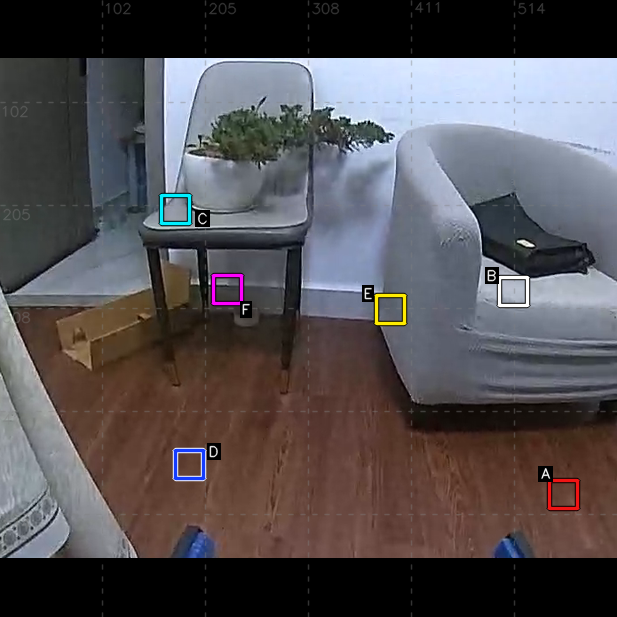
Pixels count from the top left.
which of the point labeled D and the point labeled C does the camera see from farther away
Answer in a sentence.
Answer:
I'd go with the point labeled C.
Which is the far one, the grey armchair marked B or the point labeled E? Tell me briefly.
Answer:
Looks like the point labeled E.
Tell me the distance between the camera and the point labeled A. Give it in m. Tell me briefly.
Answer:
1.04 m or so.
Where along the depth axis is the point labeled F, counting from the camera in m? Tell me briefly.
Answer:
Maybe 1.81 m.
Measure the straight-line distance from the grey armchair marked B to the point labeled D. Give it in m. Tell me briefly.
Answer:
approx 0.79 m
